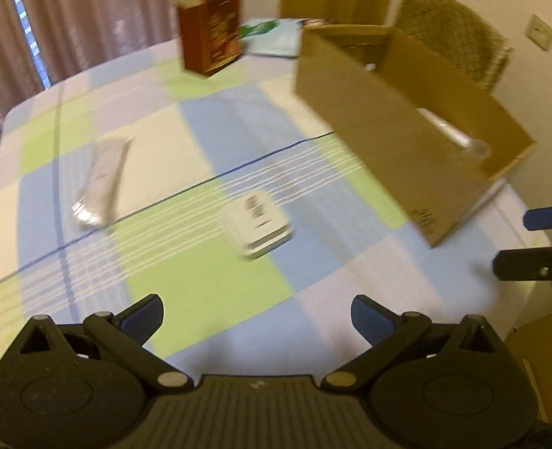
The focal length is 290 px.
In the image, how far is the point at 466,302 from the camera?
28.5 centimetres

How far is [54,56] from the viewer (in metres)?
0.893

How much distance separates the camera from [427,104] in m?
0.439

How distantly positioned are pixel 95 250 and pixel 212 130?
8.99 inches

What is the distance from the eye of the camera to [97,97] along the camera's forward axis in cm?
42.1

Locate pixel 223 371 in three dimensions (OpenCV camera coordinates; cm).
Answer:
(-4.6, 13.3, 23.2)

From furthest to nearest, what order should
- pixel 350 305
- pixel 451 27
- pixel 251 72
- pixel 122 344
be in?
pixel 451 27 → pixel 251 72 → pixel 350 305 → pixel 122 344

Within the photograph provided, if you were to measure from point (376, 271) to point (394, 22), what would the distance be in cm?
96.7

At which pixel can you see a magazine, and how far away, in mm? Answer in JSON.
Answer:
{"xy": [274, 36], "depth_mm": 509}

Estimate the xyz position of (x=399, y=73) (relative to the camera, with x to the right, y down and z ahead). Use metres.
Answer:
(0.240, -0.288, 0.460)

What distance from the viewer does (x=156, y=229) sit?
11.90 inches

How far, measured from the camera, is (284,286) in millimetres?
282

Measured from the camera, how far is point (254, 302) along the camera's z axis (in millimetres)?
270

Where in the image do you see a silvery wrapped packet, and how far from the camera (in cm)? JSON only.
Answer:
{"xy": [100, 183], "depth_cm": 30.5}

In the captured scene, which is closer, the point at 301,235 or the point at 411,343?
the point at 411,343

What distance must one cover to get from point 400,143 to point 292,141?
0.152 meters

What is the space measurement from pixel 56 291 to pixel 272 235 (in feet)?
0.831

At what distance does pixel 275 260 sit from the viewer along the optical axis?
0.970 feet

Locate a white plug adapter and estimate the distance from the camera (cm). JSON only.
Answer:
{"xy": [258, 224], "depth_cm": 28.3}

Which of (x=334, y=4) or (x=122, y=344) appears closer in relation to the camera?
(x=122, y=344)
